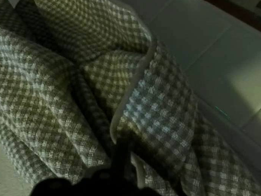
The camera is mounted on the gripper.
The point at (128,28) is at a depth of 27 centimetres.
The cloth seen at (13,85) appears at a camera distance of 28 centimetres.
The straight-line distance between the cloth seen at (13,85) and the point at (72,140) is 10 centimetres.
In the real scene, the point at (128,28) and the point at (5,63) are separated by 13 centimetres, point to point.
The Euclidean distance from the point at (259,142) to the point at (92,104) measures 19 centimetres.
Straight-line distance, the point at (176,187) to the point at (52,75): 14 centimetres.
The distance between the lens and the point at (92,104) is 25 centimetres.
From the viewpoint of this photo, the point at (72,140) is 22 centimetres away.
